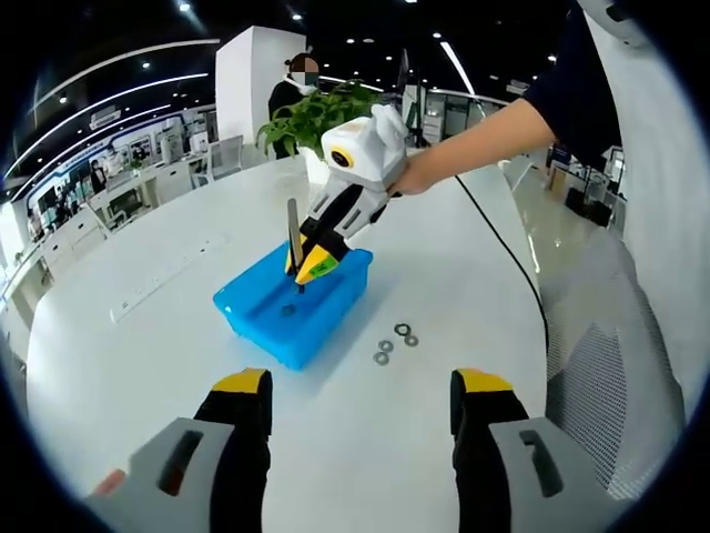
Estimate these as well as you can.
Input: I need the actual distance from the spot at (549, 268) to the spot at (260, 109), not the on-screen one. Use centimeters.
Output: approx. 382.6 cm
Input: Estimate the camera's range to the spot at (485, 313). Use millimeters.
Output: approx. 277 mm
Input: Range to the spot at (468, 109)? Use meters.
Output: approx. 4.340 m
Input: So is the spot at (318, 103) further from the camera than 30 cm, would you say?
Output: yes
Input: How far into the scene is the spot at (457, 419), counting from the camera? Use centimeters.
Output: approx. 8.0 cm
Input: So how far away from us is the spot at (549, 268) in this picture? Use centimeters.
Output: approx. 169.6 cm
